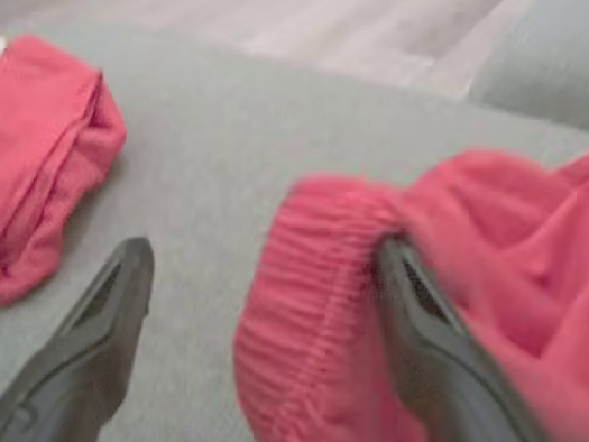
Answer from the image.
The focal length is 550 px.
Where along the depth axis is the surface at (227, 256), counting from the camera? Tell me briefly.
It's 23 cm away.
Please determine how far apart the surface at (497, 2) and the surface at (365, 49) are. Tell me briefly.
About 41 cm.
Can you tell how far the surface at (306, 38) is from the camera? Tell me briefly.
The surface at (306, 38) sits about 129 cm away.
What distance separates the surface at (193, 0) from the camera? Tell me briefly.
153 cm from the camera.
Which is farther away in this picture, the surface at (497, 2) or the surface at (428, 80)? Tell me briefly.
The surface at (497, 2), it's more distant.
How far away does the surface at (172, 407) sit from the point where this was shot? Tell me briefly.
I'd estimate 18 cm.
